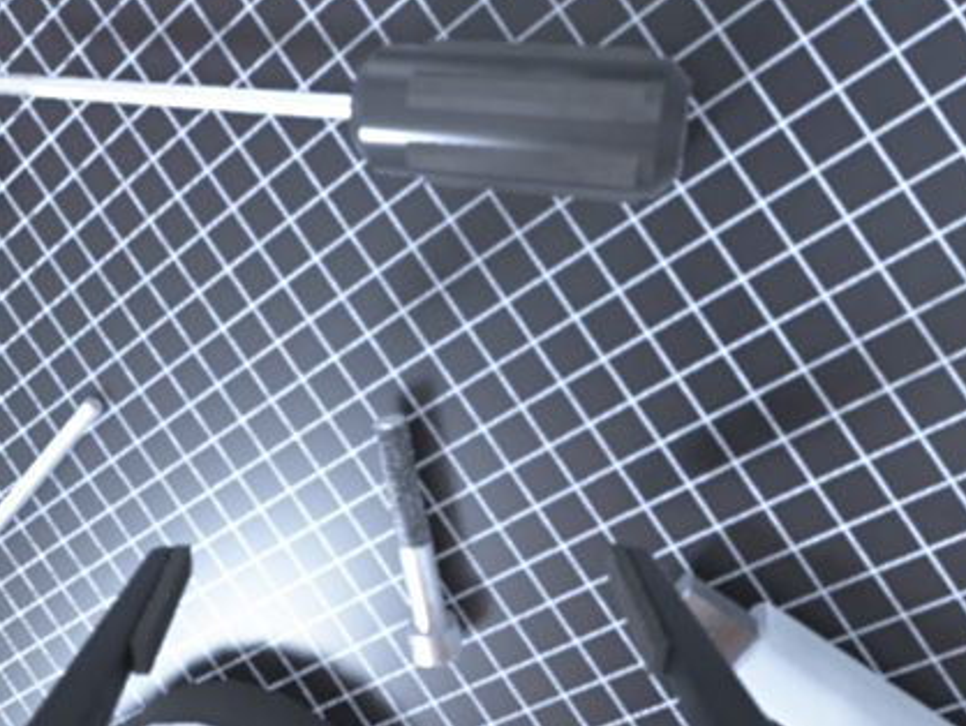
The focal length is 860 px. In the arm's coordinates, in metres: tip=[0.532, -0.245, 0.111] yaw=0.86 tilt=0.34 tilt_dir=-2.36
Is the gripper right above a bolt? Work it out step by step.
Bolt: at (417, 549)
Where the gripper would land: (446, 488)
Gap right in the picture ~ -0.003 m
Gap up in the picture ~ -0.008 m
Picture right, in the arm's axes = (cos(yaw), sin(yaw)) = (cos(0.86), sin(0.86)) = (0.652, 0.758)
Picture up, in the arm's axes = (-sin(yaw), cos(yaw)) = (-0.758, 0.652)
Move = gap right * picture right + gap up * picture up = -0.003 * (0.652, 0.758) + (-0.008) * (-0.758, 0.652) = (0.004, -0.007) m
Target = tip + move = (0.532, -0.245) + (0.004, -0.007) = (0.536, -0.252) m
Length of the move = sqrt(0.004**2 + (-0.007)**2) = 0.008 m
Lined up (within 0.02 m)? 0.008 < 0.02, so yes
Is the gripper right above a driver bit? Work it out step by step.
Driver bit: at (31, 479)
Where the gripper would land: (446, 488)
Gap right in the picture ~ -0.091 m
Gap up in the picture ~ -0.011 m
Picture right, in the arm's axes = (cos(yaw), sin(yaw)) = (cos(0.86), sin(0.86)) = (0.652, 0.758)
Picture up, in the arm's axes = (-sin(yaw), cos(yaw)) = (-0.758, 0.652)
Move = gap right * picture right + gap up * picture up = -0.091 * (0.652, 0.758) + (-0.011) * (-0.758, 0.652) = (-0.051, -0.076) m
Target = tip + move = (0.532, -0.245) + (-0.051, -0.076) = (0.481, -0.321) m
Length of the move = sqrt((-0.051)**2 + (-0.076)**2) = 0.092 m
Lined up (within 0.02 m)? 0.092 >= 0.02, so no
